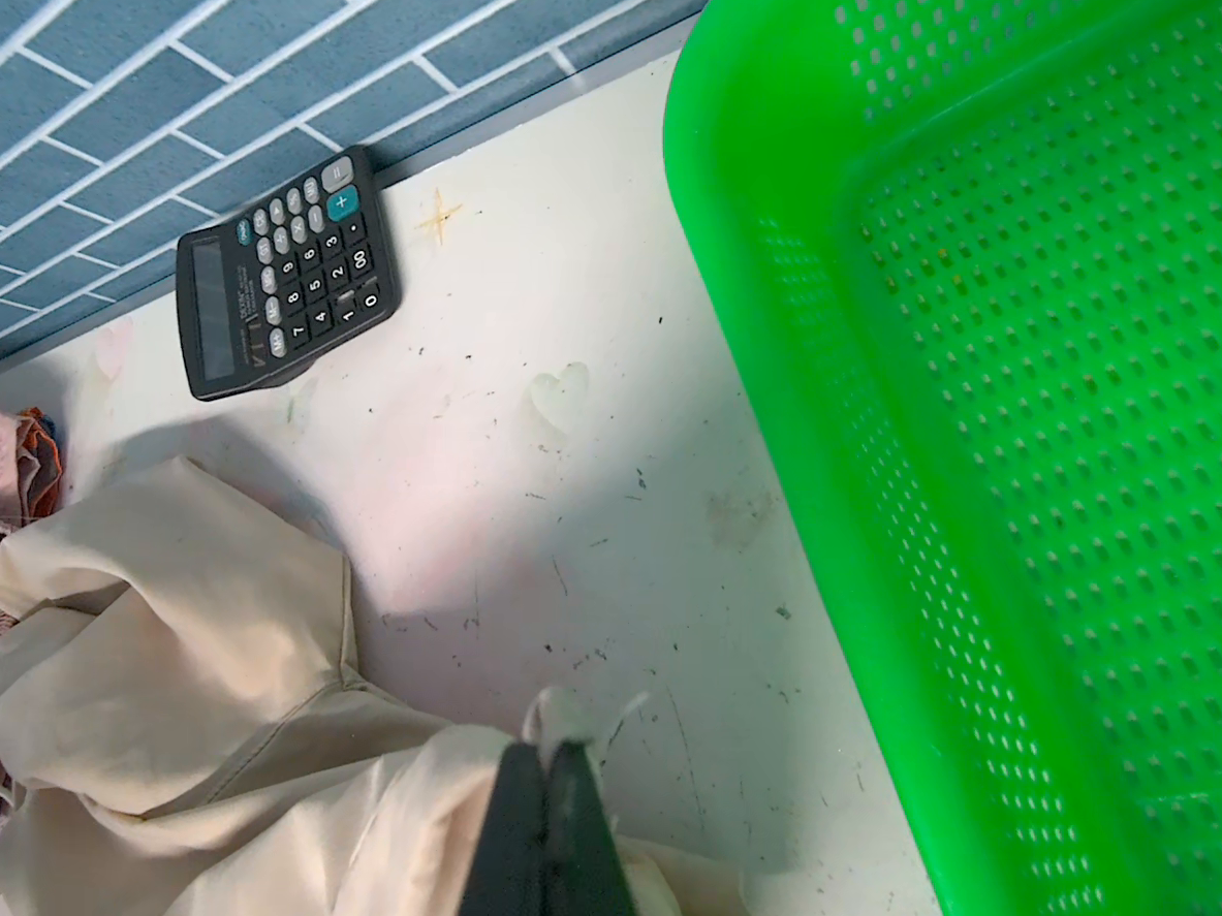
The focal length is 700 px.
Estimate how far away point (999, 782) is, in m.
0.180
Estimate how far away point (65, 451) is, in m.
0.569
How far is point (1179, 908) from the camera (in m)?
0.204
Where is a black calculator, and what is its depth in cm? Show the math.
Position in the image: (281, 275)
Edge pixels: (179, 337), (384, 229)
Size in the image = √((384 − 179)² + (337 − 229)²) = 232 px
Physical size ≈ 14.8 cm
Depth = focal length × physical size / size in the image = 700 × 14.8 / 232 = 44.7 cm
